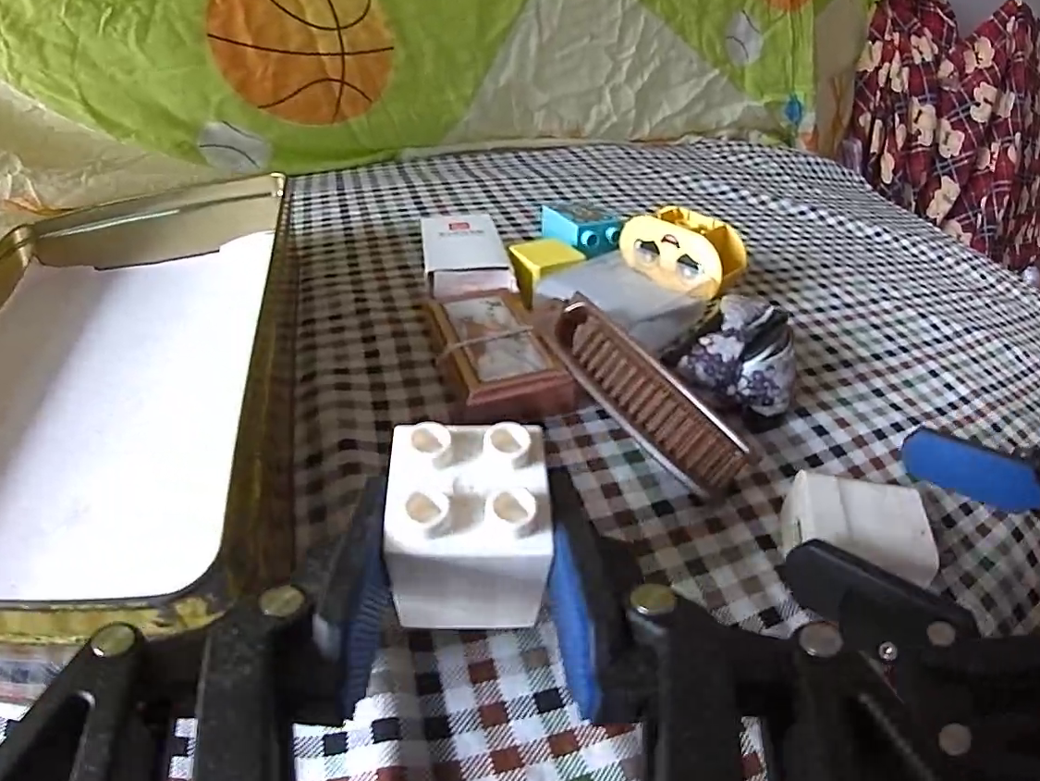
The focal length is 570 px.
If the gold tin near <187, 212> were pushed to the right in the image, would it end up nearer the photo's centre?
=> yes
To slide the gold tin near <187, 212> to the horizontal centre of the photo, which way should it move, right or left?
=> right
